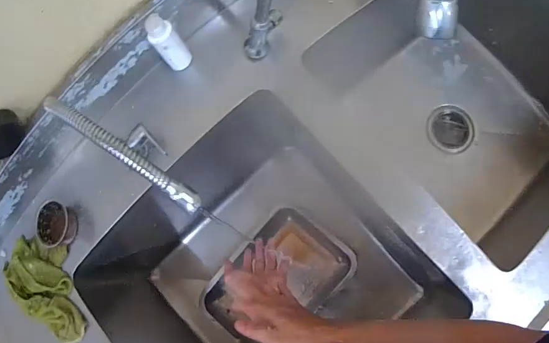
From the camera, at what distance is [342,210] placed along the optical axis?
80.5cm

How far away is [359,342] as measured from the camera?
401mm

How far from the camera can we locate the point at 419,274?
2.363 feet

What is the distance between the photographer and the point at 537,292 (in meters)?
0.430

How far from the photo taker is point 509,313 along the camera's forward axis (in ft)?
1.428

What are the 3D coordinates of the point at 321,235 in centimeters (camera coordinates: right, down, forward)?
(9.7, 13.4, 80.0)

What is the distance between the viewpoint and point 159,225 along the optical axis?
2.578ft

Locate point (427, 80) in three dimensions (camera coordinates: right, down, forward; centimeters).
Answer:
(34.9, -21.4, 82.6)

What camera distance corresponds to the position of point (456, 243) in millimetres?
477

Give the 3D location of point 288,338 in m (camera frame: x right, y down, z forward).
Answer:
(0.010, 0.198, 0.433)

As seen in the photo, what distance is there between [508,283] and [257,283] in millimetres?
358

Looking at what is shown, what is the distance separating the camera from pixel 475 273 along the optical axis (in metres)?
0.463

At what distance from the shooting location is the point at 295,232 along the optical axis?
817 mm
